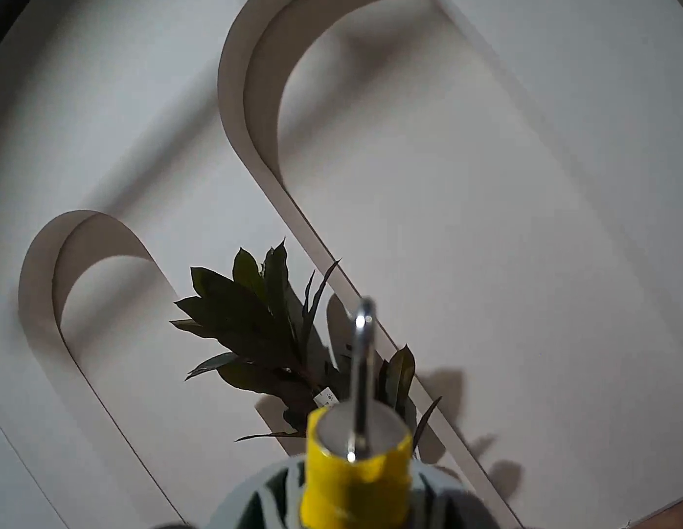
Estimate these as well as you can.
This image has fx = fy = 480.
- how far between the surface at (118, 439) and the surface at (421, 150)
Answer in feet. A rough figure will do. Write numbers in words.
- Six feet
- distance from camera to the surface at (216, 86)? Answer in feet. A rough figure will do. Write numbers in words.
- Five feet
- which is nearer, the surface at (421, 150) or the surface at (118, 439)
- The surface at (421, 150)
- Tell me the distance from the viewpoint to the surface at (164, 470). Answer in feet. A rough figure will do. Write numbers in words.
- Seven feet
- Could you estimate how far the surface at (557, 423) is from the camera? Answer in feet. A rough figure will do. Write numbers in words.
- Five feet
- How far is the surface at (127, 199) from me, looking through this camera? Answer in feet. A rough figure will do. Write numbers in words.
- Six feet
